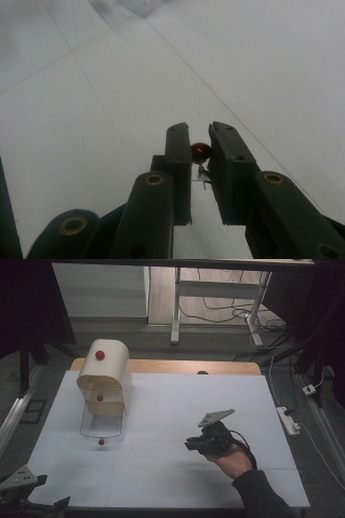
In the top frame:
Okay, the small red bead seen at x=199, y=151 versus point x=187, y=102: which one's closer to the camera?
The small red bead seen at x=199, y=151
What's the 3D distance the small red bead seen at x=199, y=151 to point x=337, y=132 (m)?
~0.143 meters
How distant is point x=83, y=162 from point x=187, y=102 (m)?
~0.107 meters
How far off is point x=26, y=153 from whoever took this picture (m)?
~0.223 meters
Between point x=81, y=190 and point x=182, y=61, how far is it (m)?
~0.152 meters
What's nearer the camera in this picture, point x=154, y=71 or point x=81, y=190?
Point x=81, y=190
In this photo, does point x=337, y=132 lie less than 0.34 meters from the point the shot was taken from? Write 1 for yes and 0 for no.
1
